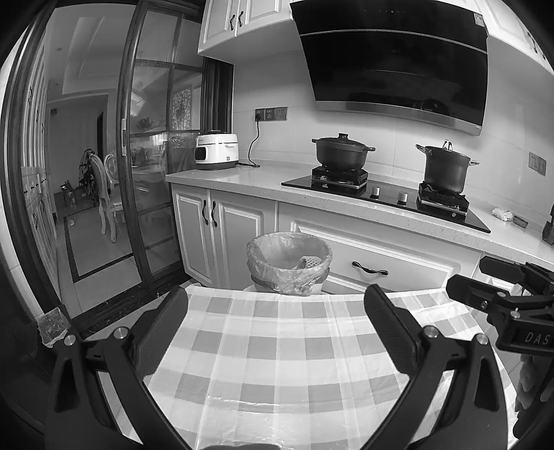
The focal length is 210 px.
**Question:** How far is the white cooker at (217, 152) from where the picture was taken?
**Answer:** 1191 millimetres

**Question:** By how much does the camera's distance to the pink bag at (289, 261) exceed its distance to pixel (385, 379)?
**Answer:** 469 millimetres

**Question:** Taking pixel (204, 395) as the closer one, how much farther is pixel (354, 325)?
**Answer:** 163 millimetres

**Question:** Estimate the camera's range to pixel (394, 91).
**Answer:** 734 millimetres

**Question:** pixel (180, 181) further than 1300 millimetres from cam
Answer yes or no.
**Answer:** no

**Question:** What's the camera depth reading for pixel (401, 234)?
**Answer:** 563 millimetres

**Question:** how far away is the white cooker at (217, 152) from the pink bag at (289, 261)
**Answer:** 826 millimetres

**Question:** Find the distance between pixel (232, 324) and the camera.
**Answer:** 431 millimetres

